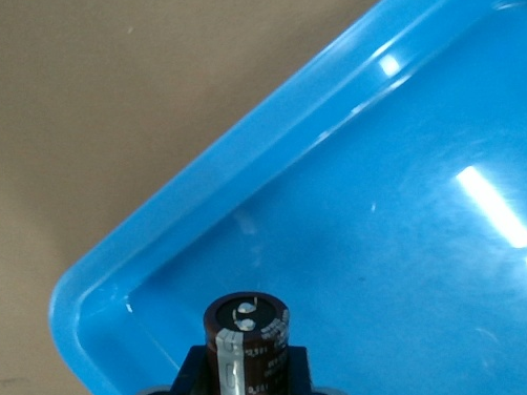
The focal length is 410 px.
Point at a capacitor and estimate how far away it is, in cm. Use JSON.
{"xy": [245, 323], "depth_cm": 13.5}
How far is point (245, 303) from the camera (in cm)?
14.5
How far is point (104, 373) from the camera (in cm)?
18.7
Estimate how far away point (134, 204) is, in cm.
19.3
